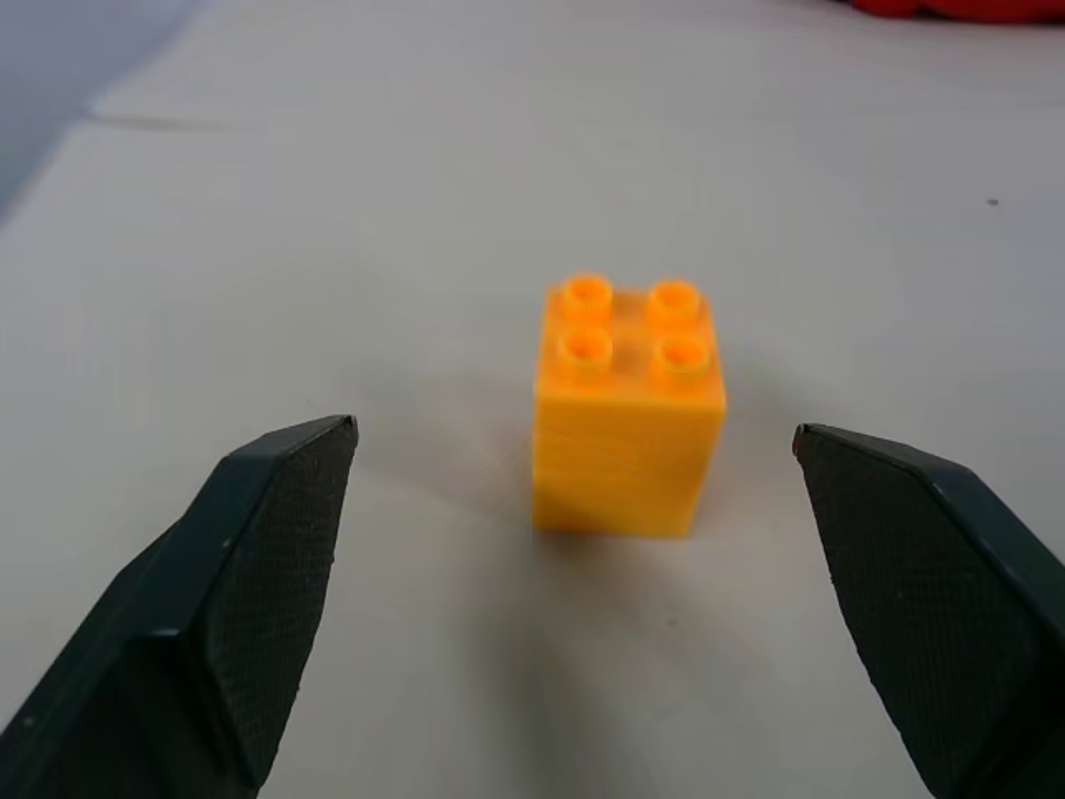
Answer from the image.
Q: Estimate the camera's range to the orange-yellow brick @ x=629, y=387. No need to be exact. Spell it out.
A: eleven centimetres
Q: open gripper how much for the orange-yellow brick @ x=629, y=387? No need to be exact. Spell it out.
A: three centimetres
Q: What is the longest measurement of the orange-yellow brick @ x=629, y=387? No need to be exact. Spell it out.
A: five centimetres
